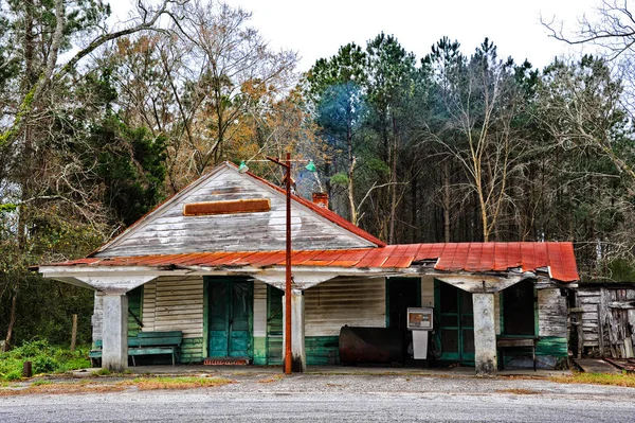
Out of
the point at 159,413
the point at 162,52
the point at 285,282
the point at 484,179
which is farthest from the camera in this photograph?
the point at 484,179

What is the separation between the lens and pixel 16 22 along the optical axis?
2241 cm

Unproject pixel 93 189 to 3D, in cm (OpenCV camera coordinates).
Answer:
(-779, -77, 2366)

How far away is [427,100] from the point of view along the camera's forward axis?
3722 centimetres

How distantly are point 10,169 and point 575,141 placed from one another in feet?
79.4

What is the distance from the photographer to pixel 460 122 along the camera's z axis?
35656 mm

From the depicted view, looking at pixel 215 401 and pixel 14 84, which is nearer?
pixel 215 401

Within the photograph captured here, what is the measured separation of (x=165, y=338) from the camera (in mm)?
16266

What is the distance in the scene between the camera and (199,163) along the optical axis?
3194cm

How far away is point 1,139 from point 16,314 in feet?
22.3

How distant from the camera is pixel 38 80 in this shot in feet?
73.0

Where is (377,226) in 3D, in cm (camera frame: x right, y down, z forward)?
(354, 88, 4025)

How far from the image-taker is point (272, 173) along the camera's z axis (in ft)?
119

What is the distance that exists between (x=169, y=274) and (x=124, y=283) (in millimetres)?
1068

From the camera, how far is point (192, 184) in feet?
55.5

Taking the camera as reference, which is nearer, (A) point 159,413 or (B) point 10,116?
(A) point 159,413

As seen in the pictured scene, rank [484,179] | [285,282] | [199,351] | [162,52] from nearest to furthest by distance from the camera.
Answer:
[285,282], [199,351], [162,52], [484,179]

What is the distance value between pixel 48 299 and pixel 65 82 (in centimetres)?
782

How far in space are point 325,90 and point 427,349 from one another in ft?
77.4

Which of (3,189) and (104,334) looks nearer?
(104,334)

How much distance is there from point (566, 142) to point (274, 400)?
1054 inches

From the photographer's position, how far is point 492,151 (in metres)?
37.3

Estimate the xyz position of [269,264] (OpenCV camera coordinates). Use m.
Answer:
(-0.97, 1.07, 13.69)
